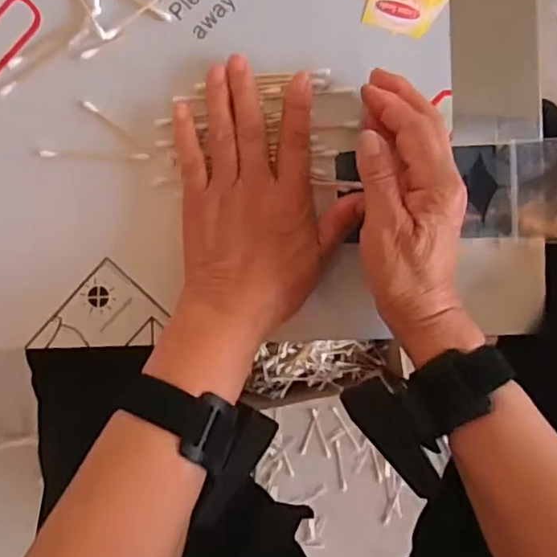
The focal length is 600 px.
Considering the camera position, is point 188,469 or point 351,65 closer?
point 188,469

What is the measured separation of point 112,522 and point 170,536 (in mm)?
31

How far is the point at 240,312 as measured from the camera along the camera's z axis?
35.6cm

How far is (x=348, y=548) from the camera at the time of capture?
872 mm

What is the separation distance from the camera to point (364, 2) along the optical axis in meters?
0.374

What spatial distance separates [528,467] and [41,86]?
359 mm

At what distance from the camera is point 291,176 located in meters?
0.372

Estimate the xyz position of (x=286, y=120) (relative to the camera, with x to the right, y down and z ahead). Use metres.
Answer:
(0.005, -0.100, 0.369)

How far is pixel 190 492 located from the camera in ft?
1.072

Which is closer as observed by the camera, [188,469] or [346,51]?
[188,469]

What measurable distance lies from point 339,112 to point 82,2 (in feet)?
0.596

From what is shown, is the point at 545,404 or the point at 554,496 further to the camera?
the point at 545,404

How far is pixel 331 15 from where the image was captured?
37.6 centimetres

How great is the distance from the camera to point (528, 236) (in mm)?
389

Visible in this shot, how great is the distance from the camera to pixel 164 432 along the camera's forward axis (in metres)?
0.328

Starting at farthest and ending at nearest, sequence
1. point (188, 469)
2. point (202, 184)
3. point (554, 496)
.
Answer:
point (202, 184) → point (188, 469) → point (554, 496)

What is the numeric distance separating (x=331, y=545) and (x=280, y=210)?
651 millimetres

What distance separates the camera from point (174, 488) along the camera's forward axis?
31.8cm

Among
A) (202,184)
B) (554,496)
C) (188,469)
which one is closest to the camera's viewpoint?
(554,496)

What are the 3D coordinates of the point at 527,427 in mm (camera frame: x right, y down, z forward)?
(123, 72, 310)

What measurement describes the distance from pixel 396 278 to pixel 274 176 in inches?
4.05

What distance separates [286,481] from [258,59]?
25.61 inches

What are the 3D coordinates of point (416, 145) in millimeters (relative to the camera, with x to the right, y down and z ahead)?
(76, -73, 323)
